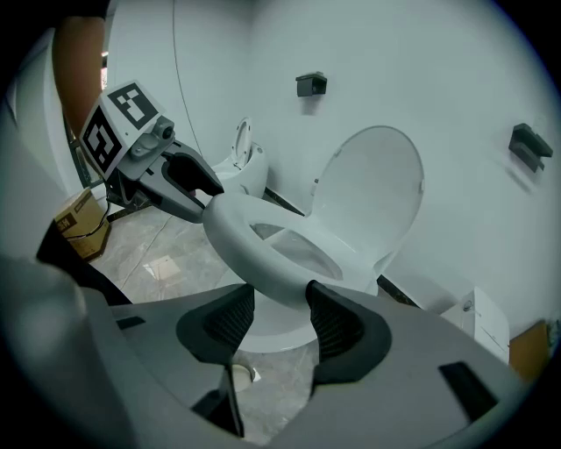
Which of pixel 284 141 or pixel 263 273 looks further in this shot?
pixel 284 141

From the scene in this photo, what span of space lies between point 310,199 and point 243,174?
0.55 metres

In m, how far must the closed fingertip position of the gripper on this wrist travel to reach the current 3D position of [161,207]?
0.16

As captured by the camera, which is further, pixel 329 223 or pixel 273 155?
pixel 273 155

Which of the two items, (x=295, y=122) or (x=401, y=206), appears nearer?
(x=401, y=206)

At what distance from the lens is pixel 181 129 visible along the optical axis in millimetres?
1036

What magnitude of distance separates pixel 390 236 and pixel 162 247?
1.38m

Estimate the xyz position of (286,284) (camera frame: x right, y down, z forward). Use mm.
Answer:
(4, 50, 101)

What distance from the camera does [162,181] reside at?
0.400ft

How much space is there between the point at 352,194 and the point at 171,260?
3.803ft

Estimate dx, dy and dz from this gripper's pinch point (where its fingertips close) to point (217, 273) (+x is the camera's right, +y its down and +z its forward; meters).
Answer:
(-0.391, 0.263, 0.646)

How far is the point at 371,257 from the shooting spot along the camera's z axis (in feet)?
1.25

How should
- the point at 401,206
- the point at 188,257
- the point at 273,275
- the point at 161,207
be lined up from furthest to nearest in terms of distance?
the point at 188,257, the point at 401,206, the point at 161,207, the point at 273,275

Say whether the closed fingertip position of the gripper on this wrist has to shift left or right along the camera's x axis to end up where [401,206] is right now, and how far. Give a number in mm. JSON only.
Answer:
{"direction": "right", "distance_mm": 346}

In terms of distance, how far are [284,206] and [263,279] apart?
4.129 feet

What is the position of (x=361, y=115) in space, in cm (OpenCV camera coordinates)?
(40.5, -54.4, 50.4)

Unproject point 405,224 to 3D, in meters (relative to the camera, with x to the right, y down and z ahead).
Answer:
(0.351, 0.007, 0.296)

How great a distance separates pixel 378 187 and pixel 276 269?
0.41m

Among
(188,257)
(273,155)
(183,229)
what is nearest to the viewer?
(188,257)

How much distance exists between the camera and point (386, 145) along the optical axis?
0.30m

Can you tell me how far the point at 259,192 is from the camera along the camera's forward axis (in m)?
1.12

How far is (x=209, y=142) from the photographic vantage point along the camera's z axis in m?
1.28

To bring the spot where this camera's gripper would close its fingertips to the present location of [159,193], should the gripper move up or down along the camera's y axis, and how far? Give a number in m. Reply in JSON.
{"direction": "up", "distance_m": 0.086}

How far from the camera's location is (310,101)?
0.68 meters

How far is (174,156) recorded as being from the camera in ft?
0.48

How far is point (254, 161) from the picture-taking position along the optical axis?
947 millimetres

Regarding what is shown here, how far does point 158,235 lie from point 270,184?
1.22m
